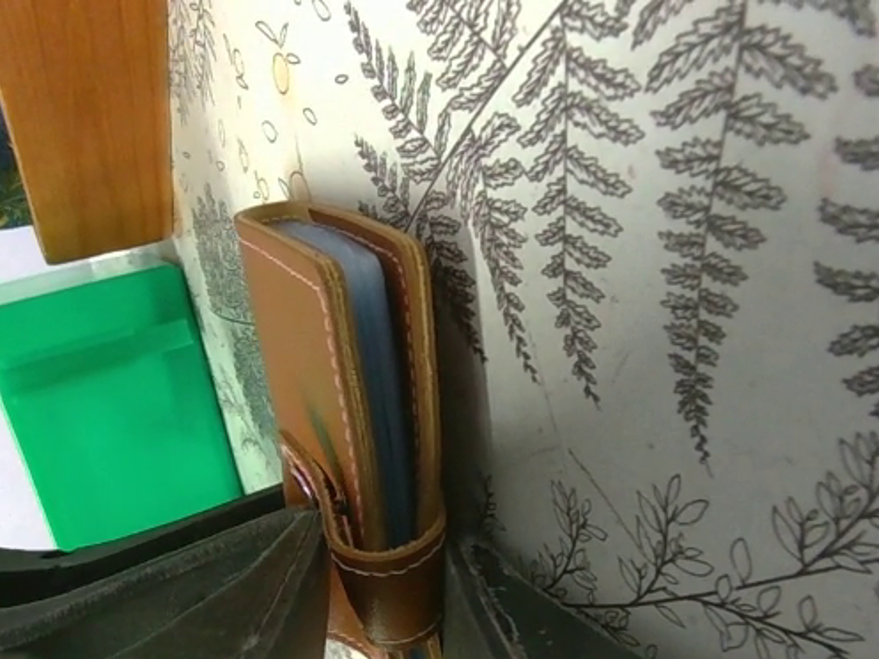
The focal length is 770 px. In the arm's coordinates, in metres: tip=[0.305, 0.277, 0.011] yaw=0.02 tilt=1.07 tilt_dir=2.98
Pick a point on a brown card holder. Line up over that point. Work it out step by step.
Brown card holder: pixel (385, 580)
Going straight down, the gripper lands at: (440, 505)
Offset right in the picture ≈ 0.012 m (measured parallel to the ground, though from here the point appears left of the landing spot)
Offset up in the picture ≈ 0.002 m
Picture right, in the arm's axes = (cos(yaw), sin(yaw)) = (cos(0.02), sin(0.02)) = (1.000, 0.020)
Picture up, in the arm's axes = (-sin(yaw), cos(yaw)) = (-0.020, 1.000)
Move = offset right × picture right + offset up × picture up = 0.012 × (1.000, 0.020) + 0.002 × (-0.020, 1.000) = (0.012, 0.002) m
Target = tip + move = (0.305, 0.277) + (0.012, 0.002) = (0.317, 0.279) m
Length of the move = √(0.012² + 0.002²) = 0.012 m
Already lined up (within 0.02 m)? 0.012 < 0.02, so yes
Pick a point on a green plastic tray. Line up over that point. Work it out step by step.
Green plastic tray: pixel (93, 355)
Going straight down, the gripper lands at: (440, 505)
Offset right in the picture ≈ -0.175 m
Offset up in the picture ≈ -0.055 m (measured parallel to the ground, though from here the point appears above the landing spot)
Picture right, in the arm's axes = (cos(yaw), sin(yaw)) = (cos(0.02), sin(0.02)) = (1.000, 0.020)
Picture up, in the arm's axes = (-sin(yaw), cos(yaw)) = (-0.020, 1.000)
Move = offset right × picture right + offset up × picture up = -0.175 × (1.000, 0.020) + (-0.055) × (-0.020, 1.000) = (-0.174, -0.058) m
Target = tip + move = (0.305, 0.277) + (-0.174, -0.058) = (0.131, 0.219) m
Length of the move = √((-0.174)² + (-0.058)²) = 0.183 m
Already lined up (within 0.02 m)? 0.183 ≥ 0.02, so no
